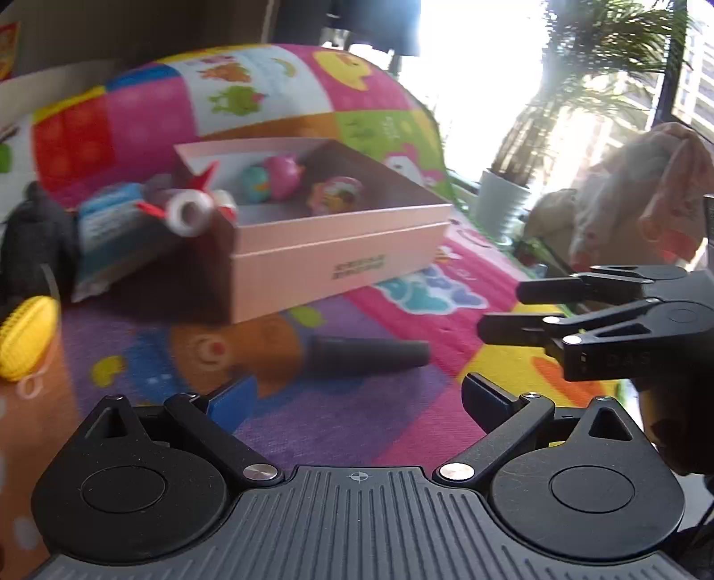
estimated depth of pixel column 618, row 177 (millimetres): 677
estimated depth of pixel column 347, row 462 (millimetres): 149
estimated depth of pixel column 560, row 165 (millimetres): 1505
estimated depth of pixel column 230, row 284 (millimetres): 186
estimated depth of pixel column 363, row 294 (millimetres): 263
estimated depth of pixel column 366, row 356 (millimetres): 205
